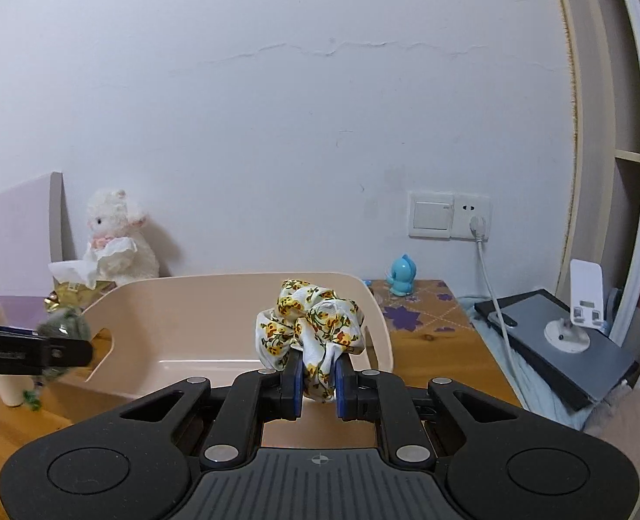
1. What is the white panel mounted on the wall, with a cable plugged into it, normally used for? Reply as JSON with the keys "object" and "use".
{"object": "wall switch and power socket", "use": "switching a light or circuit on and off and supplying electricity to plugged-in devices"}
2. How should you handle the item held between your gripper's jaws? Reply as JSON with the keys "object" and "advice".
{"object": "floral fabric scrunchie", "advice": "Grip it gently but securely, since it is soft and squashes easily, and open the jaws fully to release it so the fabric doesn't snag."}
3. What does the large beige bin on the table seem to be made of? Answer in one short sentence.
It seems to be made of smooth moulded plastic.
4. Need to know the nearer one: the floral scrunchie at (311,326) or the spot at (352,380).
the spot at (352,380)
